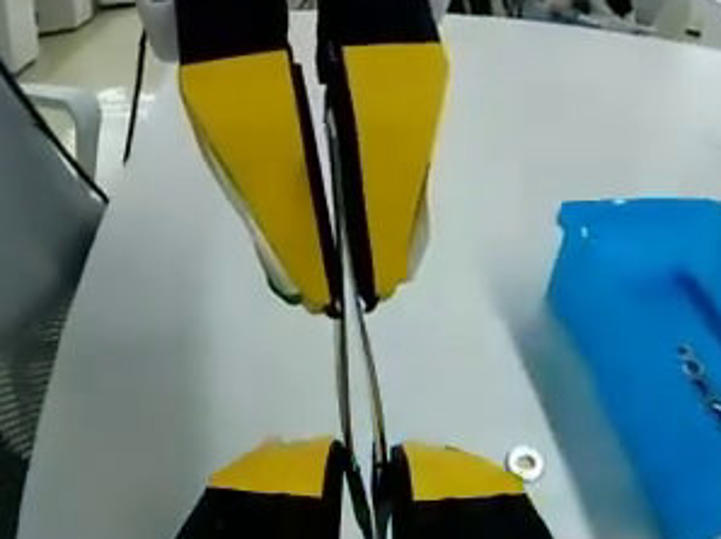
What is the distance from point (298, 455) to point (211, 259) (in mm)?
189

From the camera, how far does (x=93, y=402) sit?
0.192m

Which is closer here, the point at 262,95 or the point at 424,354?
the point at 262,95

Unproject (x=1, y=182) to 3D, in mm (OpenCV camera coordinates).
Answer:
(-196, -41, 226)

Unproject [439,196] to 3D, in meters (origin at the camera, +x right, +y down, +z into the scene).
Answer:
(0.052, -0.047, 0.331)

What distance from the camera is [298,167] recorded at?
85 mm

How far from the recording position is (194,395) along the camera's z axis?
202 mm

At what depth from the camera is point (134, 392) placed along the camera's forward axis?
0.199m

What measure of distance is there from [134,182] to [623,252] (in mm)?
312

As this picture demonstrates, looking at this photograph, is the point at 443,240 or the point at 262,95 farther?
the point at 443,240

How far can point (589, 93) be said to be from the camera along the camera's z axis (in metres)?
0.517

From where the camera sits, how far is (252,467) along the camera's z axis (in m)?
0.093

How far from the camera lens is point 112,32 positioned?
326.0 centimetres

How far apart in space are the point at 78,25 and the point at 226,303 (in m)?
4.285

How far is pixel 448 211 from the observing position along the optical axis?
0.318 metres

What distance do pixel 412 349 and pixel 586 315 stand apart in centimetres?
8.1

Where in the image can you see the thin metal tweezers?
[352,397]

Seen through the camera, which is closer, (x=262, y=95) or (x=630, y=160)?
(x=262, y=95)
